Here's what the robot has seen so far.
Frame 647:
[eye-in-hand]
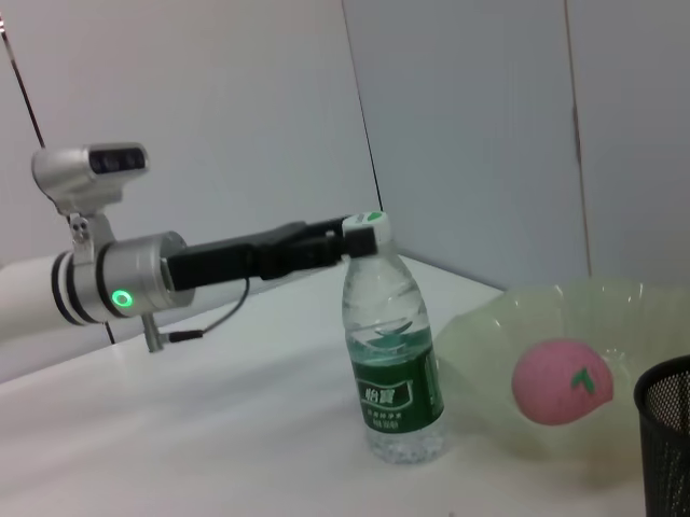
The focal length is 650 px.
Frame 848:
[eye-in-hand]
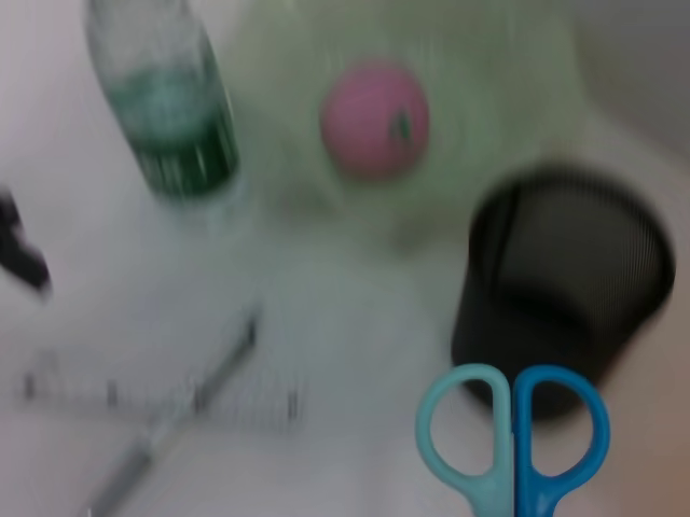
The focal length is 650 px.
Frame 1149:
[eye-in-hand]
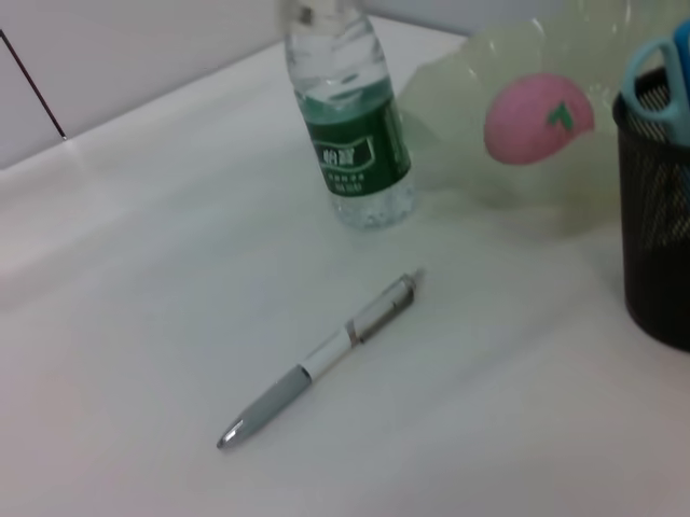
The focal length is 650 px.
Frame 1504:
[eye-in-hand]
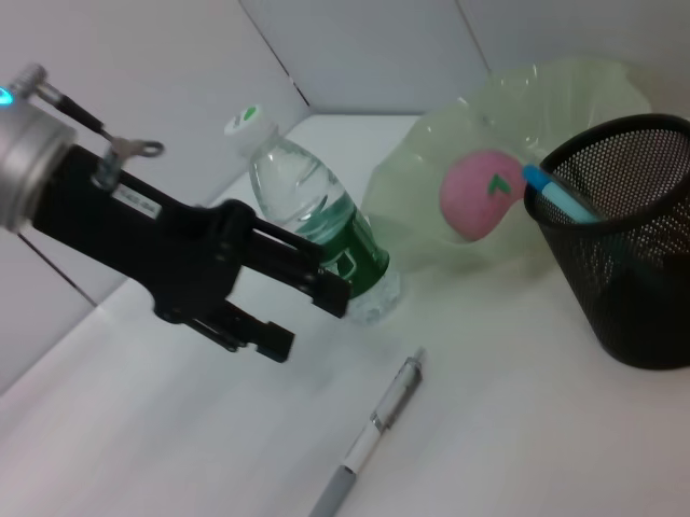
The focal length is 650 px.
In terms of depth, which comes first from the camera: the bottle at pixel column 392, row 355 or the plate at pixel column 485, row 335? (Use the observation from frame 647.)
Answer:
the bottle
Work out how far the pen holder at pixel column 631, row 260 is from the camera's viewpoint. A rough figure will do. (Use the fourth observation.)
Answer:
~12 inches
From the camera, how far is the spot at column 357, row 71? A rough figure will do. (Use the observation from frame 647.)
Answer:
~34 inches
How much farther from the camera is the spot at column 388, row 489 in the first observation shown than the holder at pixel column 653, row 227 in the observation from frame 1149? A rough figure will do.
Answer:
7 inches
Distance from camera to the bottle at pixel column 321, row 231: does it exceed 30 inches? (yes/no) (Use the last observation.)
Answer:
no
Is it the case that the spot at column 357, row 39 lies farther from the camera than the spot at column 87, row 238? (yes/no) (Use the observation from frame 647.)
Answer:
yes
